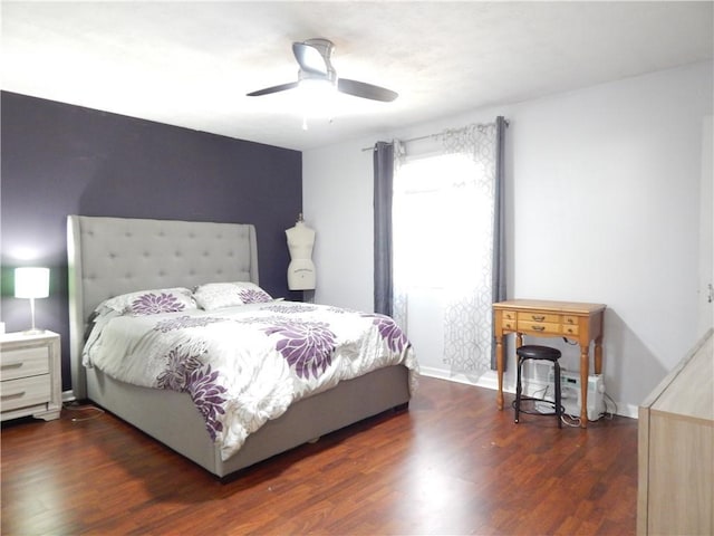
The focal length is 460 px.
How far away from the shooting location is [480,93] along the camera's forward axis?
3.51 meters

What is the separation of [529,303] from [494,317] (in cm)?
30

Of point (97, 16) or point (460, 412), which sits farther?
point (460, 412)

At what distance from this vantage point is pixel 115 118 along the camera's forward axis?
390 cm

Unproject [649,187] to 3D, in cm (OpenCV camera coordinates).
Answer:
(203, -56, 317)

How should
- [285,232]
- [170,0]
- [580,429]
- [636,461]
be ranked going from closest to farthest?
[170,0]
[636,461]
[580,429]
[285,232]

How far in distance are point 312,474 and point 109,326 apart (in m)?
1.88

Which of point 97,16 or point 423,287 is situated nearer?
point 97,16

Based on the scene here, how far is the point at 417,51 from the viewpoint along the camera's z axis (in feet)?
9.02

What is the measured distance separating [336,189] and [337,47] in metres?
2.51

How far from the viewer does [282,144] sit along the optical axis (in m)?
5.12

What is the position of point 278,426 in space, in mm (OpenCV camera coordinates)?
(-439, 882, 2561)

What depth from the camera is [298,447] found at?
279cm

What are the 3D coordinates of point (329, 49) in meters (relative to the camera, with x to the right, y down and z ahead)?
(-0.16, -1.25, 2.62)

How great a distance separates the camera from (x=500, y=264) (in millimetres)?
3789

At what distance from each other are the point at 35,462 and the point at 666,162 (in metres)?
4.35

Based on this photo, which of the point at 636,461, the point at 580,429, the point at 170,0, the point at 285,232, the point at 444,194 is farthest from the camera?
the point at 285,232

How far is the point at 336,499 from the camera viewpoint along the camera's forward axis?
2205 mm

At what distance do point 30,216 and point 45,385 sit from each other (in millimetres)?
1274

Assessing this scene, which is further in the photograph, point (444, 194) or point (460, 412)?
point (444, 194)

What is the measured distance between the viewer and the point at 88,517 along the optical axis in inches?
80.9

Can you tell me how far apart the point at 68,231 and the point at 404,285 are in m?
2.91

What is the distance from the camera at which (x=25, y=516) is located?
206 centimetres
